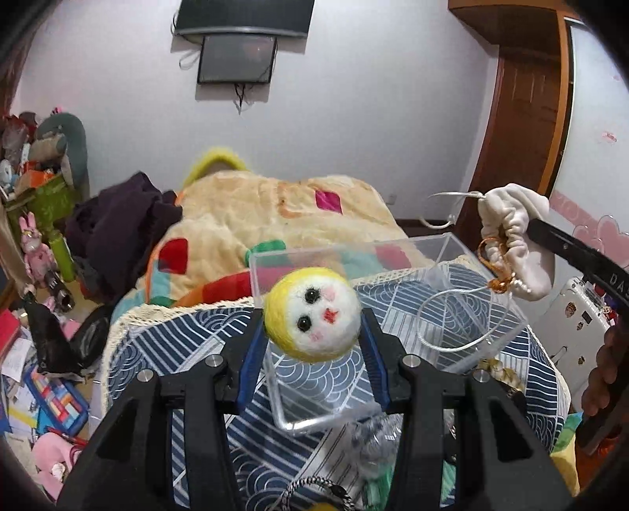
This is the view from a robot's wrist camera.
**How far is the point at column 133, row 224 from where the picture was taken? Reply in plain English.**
The depth is 43.3 cm.

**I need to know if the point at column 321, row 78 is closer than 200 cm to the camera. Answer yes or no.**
Yes.

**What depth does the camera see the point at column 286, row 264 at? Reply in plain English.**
23.7 cm, roughly.

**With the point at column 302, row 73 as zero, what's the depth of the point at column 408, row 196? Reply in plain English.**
It's 78.2 cm deeper.

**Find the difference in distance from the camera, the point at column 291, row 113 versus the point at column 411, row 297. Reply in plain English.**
Approximately 94.8 cm.

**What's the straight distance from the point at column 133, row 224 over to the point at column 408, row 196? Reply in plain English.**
approx 193.2 cm

